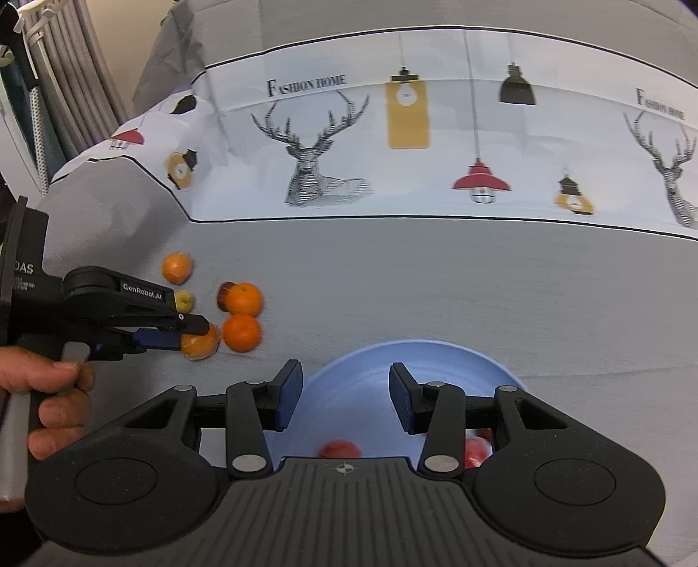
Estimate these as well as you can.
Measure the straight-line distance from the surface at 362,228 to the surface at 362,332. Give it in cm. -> They're about 14.8 cm apart.
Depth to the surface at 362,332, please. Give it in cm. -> About 29.3 cm from the camera.
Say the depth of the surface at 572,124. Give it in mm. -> Roughly 351 mm.
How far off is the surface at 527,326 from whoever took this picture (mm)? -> Close to 261 mm.
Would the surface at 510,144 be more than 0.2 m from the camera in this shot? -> yes
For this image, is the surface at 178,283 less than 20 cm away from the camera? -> no
